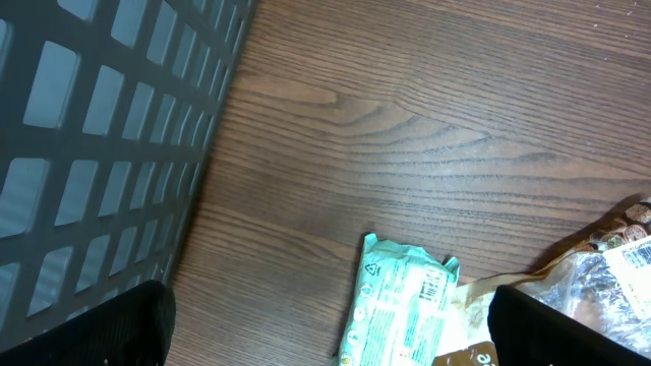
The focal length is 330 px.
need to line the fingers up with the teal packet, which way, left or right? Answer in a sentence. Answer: In the photo, the teal packet is found to the right of the gripper.
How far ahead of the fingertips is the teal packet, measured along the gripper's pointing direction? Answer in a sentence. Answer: In the pointing direction, the distance still to close between the jaws and the teal packet is 12.6cm.
